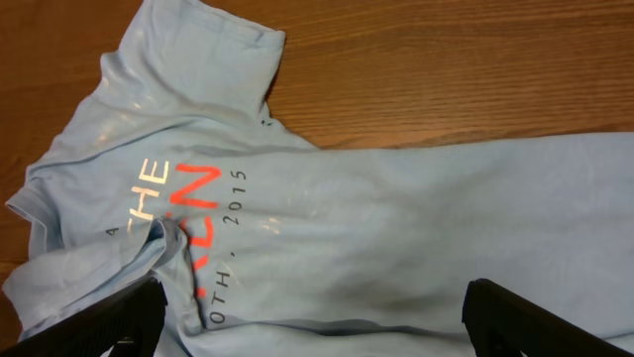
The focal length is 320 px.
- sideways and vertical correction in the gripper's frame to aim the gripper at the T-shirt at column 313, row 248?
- left: 0.001 m; down: 0.096 m
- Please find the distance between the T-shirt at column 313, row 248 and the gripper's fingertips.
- 0.178 m
